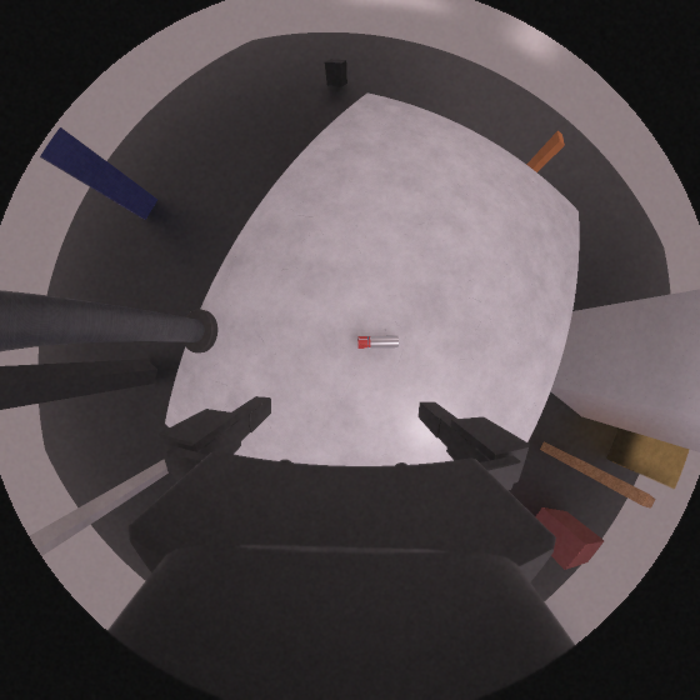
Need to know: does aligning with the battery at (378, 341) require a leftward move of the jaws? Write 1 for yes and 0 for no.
0
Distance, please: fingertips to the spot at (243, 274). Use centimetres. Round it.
39 cm
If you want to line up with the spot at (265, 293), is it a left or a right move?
left
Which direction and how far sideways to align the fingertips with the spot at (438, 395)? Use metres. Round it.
right 0.17 m
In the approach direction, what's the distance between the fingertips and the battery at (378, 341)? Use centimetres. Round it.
24 cm
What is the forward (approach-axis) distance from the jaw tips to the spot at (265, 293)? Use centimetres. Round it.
27 cm
